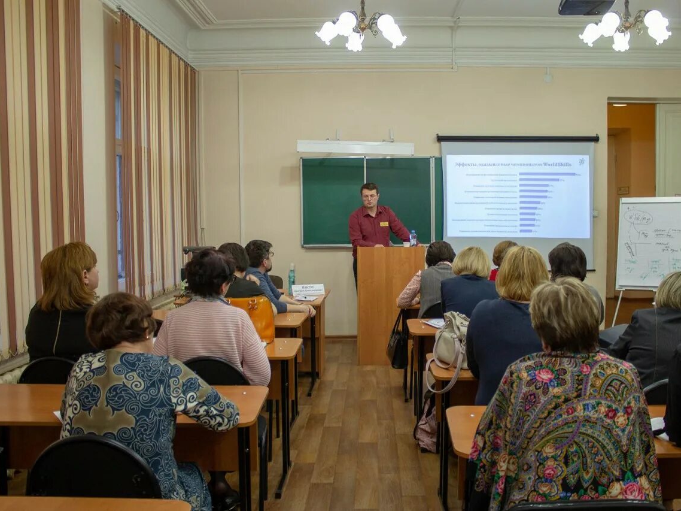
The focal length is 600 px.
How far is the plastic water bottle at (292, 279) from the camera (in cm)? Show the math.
Endpoints: (292, 263), (291, 295)
Real span ≈ 30.3 cm
Apparent span = √((292 − 291)² + (295 − 263)²) = 32 px
Distance = focal length × real span ÷ apparent span = 600 × 30.3 ÷ 32 = 568.1 cm
